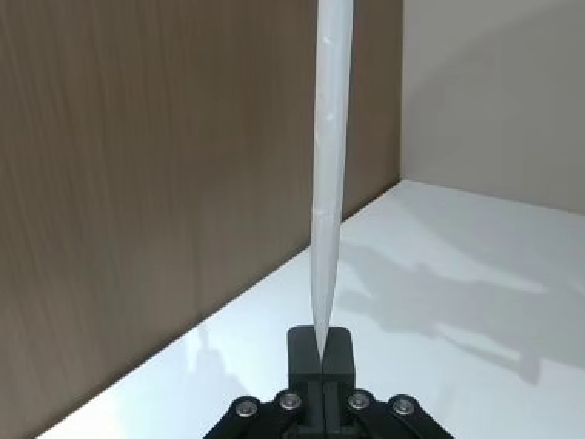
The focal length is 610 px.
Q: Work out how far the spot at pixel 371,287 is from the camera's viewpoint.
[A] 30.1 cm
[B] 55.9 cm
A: B
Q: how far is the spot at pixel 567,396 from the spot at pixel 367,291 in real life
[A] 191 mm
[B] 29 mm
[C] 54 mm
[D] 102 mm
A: A
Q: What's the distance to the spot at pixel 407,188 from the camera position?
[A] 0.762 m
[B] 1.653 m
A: A
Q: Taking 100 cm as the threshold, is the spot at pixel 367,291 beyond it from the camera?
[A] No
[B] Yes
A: A
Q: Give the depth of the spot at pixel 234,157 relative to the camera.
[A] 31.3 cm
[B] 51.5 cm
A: B
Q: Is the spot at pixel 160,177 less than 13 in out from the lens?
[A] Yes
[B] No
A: B
